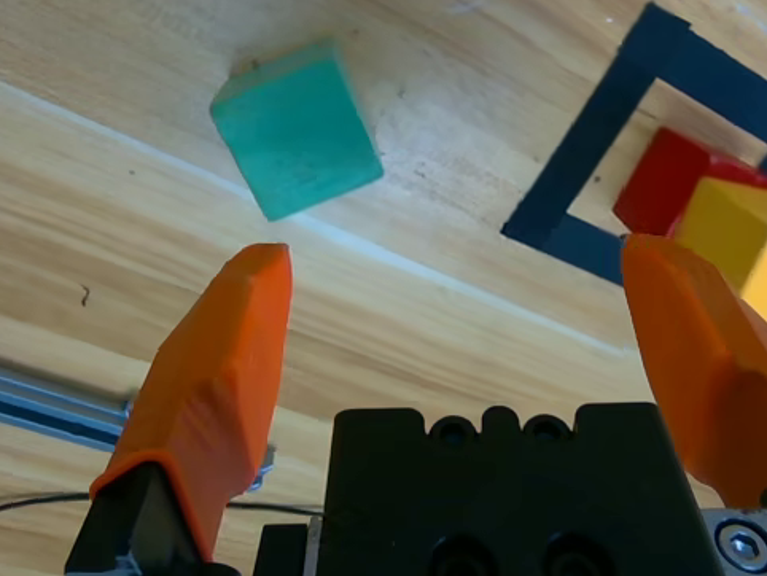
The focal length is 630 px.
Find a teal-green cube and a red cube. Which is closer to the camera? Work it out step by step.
Teal-green cube: at (287, 118), depth ≈ 18.5 cm
Red cube: at (654, 198), depth ≈ 23.5 cm
Depths: 18.5 < 23.5
Answer: teal-green cube
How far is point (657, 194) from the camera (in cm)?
23.3
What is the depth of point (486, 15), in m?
0.219
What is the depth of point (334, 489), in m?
0.071
